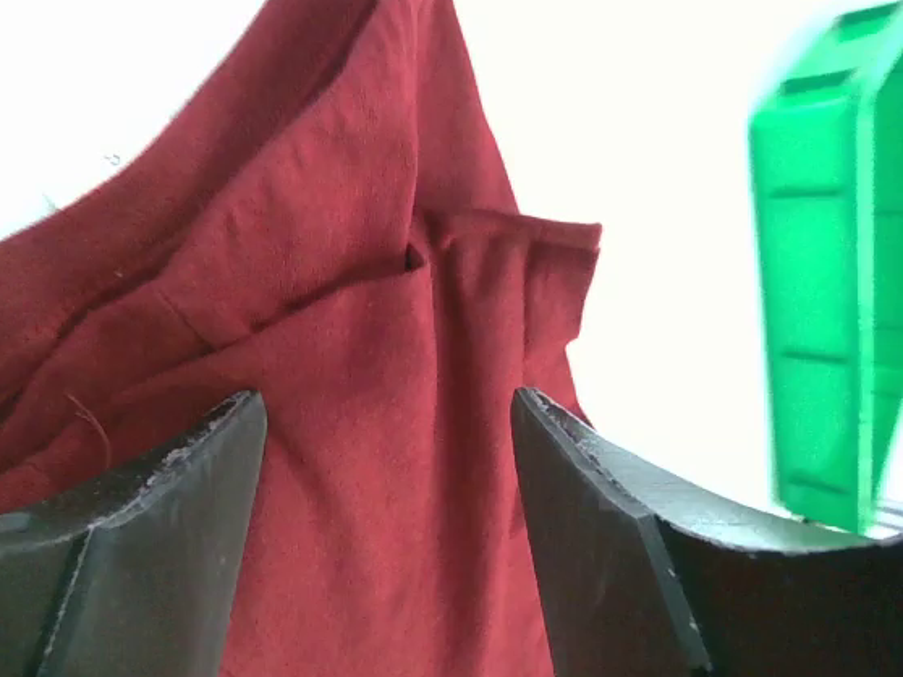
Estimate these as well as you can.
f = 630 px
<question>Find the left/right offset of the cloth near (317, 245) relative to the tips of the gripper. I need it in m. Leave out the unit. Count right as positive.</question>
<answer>-0.016</answer>
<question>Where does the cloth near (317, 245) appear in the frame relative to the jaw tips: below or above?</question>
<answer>above</answer>
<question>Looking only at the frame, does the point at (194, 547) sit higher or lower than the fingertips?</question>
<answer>lower</answer>
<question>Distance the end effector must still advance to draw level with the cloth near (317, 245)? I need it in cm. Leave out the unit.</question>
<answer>3.2</answer>
